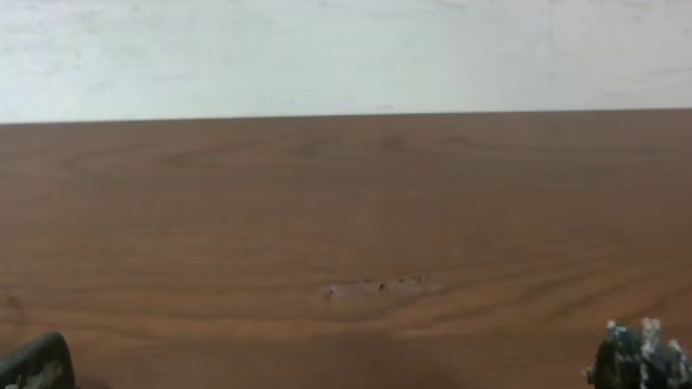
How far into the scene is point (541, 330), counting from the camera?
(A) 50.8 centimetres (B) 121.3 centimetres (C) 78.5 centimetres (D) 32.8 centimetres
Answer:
(D)
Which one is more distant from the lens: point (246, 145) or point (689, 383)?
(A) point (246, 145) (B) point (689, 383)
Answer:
(A)
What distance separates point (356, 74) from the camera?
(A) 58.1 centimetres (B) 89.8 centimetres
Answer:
(A)
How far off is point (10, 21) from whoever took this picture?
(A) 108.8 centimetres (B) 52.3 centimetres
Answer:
(B)
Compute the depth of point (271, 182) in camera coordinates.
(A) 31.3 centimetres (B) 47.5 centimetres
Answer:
(B)
